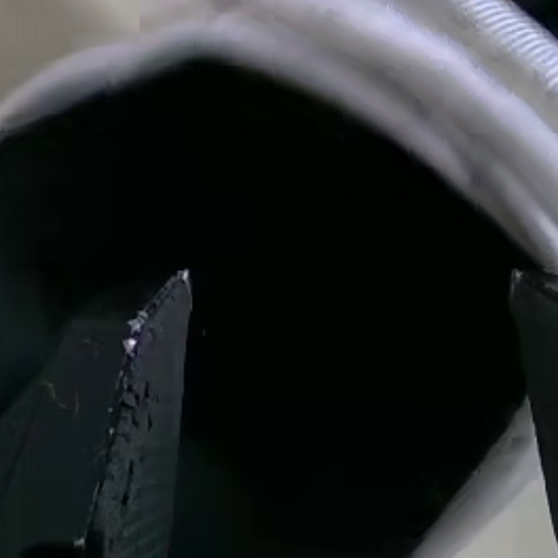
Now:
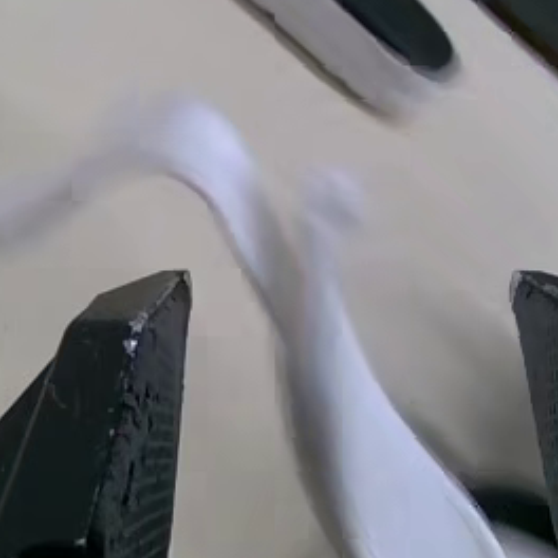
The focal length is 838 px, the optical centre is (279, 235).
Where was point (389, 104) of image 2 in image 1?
out of view
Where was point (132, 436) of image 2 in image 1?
on the gripper
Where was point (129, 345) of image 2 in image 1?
on the gripper
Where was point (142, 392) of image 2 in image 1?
on the gripper
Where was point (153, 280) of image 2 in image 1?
on the gripper
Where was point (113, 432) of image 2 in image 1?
on the gripper
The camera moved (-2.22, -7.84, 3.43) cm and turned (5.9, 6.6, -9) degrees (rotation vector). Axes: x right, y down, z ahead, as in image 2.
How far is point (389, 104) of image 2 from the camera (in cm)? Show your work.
Match in image 1: out of view, so can't triangulate
Depth by eye ≈ 35.1 cm
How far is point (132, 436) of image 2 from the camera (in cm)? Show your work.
Match in image 1: it moves with the camera, so can't triangulate
Depth by eye ≈ 7.0 cm
